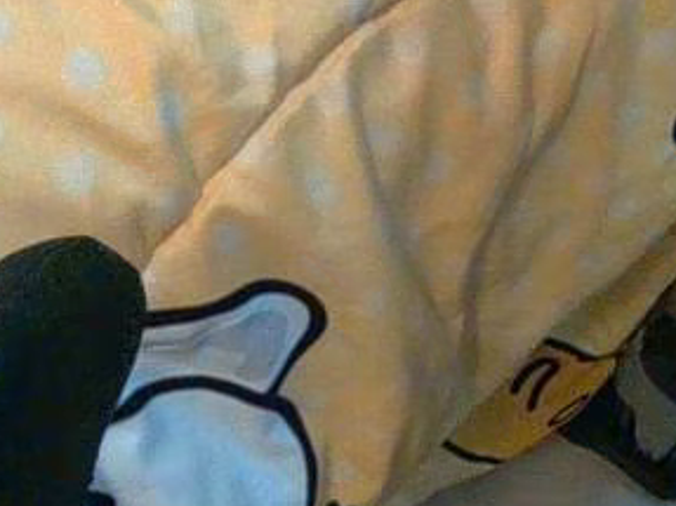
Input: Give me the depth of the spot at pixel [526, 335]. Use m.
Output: Along the camera's viewing axis, the spot at pixel [526, 335] is 0.400 m out.
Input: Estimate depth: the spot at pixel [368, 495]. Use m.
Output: Seen from the camera, the spot at pixel [368, 495] lies at a depth of 0.374 m.
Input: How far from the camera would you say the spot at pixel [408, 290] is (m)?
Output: The spot at pixel [408, 290] has a depth from the camera of 0.316 m.
